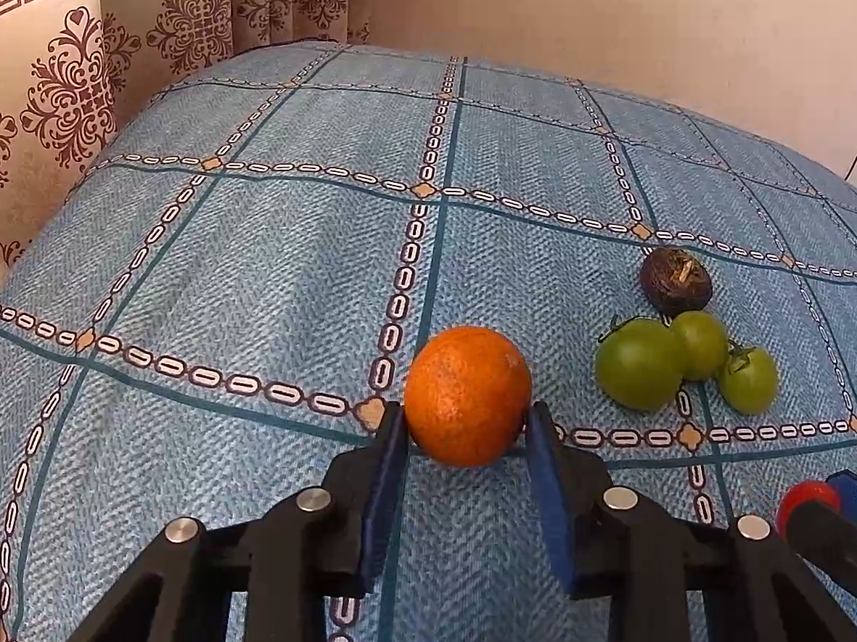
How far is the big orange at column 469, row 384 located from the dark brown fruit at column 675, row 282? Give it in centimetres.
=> Roughly 13.3 centimetres in a straight line.
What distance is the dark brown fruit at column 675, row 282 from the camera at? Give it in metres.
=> It's roughly 0.192 metres from the lens.
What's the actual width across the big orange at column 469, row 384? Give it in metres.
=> Just about 0.032 metres.
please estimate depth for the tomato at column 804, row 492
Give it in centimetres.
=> 10.6 centimetres from the camera.
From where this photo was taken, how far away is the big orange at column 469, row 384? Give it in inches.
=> I'd say 4.2 inches.
